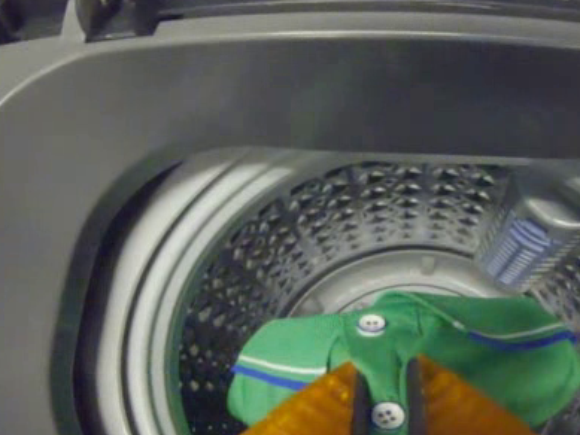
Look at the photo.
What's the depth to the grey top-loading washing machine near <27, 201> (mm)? 166
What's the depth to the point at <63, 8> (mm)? 165
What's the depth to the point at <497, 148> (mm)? 149
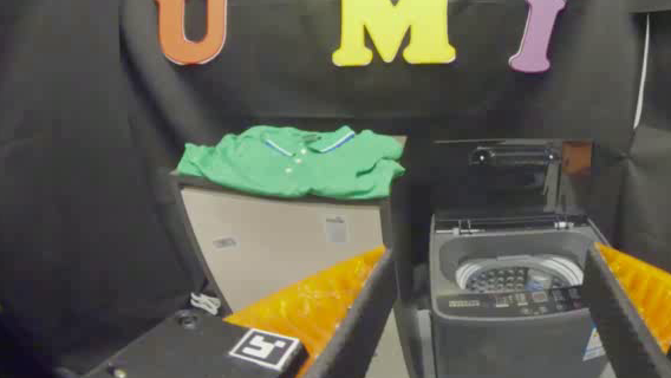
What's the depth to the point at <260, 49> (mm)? 1092
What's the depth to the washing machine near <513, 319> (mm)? 557
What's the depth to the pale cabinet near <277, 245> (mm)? 649
